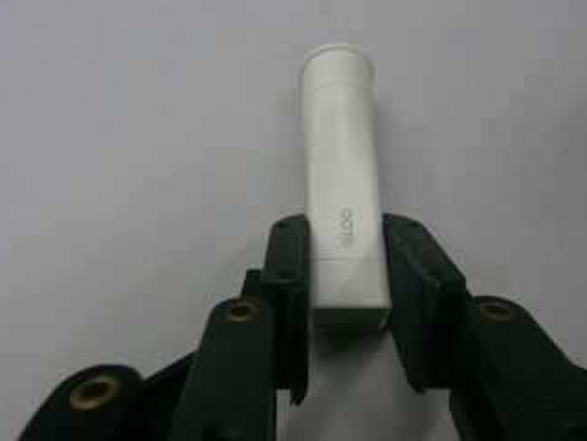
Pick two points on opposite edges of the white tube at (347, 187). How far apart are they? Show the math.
Real size: about 1.7 cm
Opposite edges: (307, 189), (378, 186)
Apparent size = sqrt((378 - 307)^2 + (189 - 186)^2) = 71 px
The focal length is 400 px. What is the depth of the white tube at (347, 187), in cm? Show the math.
Distance from the camera = focal length * real size / apparent size = 400 * 1.7 / 71 = 9.6 cm
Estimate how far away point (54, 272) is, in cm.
12.2
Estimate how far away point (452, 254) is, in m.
0.119
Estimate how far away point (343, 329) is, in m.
0.102
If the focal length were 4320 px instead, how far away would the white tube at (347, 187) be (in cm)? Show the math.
Distance from the camera = focal length * real size / apparent size = 4320 * 1.7 / 71 = 103.4 cm
